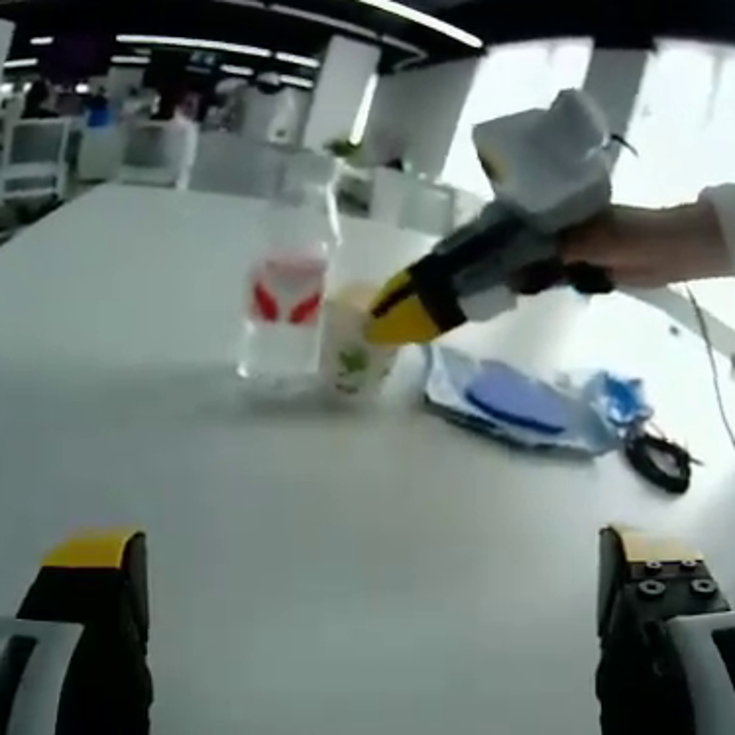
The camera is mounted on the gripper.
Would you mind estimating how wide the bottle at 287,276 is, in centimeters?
5.0 centimeters.
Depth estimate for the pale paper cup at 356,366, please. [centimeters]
30.0 centimeters.
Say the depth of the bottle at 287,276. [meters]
0.255 meters.
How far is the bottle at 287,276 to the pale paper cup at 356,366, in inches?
3.3 inches.
